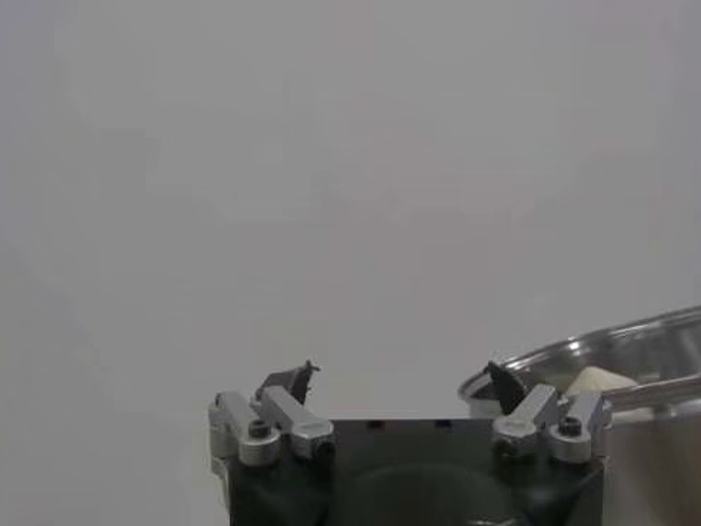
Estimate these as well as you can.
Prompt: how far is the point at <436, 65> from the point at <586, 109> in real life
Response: About 0.221 m.

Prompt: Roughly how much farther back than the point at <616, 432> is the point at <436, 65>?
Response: About 0.399 m.

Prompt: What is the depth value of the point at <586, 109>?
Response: About 0.636 m.

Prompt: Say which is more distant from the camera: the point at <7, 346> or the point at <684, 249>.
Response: The point at <684, 249>.

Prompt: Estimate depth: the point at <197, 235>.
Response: About 0.574 m.

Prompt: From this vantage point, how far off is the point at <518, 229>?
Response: About 0.614 m.

